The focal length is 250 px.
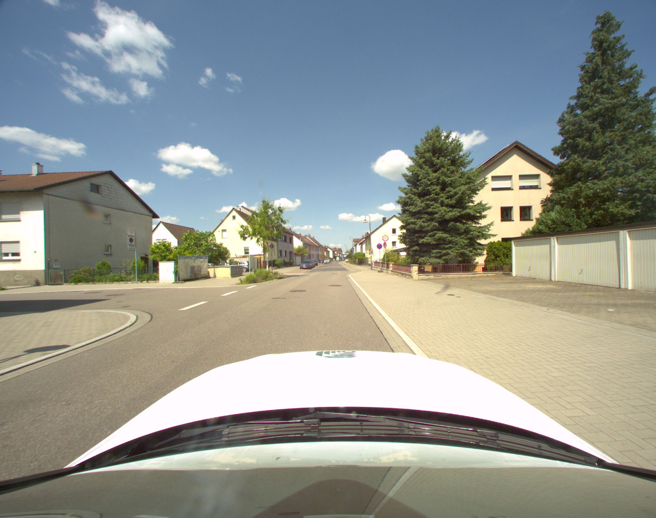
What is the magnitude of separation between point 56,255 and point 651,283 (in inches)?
1356

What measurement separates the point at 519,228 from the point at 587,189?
7.19 m

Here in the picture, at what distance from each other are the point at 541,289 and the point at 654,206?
33.7 ft

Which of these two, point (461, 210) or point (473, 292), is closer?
point (473, 292)

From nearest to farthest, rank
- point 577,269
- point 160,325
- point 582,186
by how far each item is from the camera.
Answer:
1. point 160,325
2. point 577,269
3. point 582,186

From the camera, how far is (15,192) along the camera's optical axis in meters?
18.1

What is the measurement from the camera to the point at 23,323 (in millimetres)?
6711

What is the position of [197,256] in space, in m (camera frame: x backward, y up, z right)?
(-21.49, 0.12, -11.79)

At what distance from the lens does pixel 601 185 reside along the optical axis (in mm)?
14039

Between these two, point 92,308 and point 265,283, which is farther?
point 265,283

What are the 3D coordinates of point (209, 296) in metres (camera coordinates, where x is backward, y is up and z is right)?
(-11.24, -1.75, -5.66)

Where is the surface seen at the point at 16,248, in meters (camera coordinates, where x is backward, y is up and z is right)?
(-18.90, 0.72, -24.36)

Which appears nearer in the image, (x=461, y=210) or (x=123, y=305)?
(x=123, y=305)

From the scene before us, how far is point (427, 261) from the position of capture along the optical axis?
1674 cm

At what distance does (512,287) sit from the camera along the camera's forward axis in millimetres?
10507

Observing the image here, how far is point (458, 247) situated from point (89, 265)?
99.4 ft

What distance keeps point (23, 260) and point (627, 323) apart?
32.5 metres

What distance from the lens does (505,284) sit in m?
11.5

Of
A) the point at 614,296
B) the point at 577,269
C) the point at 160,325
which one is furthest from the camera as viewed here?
the point at 577,269

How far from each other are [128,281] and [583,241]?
1105 inches

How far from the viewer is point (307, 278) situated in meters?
20.4

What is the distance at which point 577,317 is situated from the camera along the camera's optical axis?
534 centimetres

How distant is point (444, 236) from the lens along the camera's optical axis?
1595 cm
